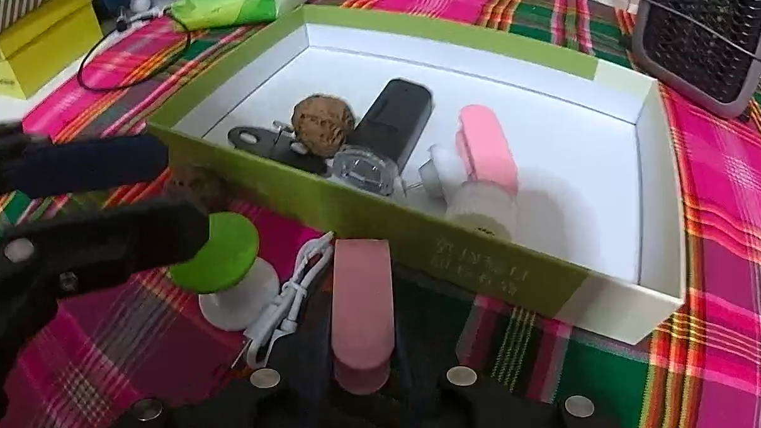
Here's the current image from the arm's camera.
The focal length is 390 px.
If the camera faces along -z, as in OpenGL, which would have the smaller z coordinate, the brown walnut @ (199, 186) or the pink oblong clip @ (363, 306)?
the brown walnut
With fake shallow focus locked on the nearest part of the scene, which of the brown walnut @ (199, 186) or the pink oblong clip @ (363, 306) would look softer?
the brown walnut
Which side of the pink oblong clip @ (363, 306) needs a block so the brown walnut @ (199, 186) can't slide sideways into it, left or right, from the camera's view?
left
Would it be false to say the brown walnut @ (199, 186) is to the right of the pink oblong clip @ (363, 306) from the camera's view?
yes
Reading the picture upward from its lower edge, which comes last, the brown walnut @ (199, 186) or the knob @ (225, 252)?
the brown walnut
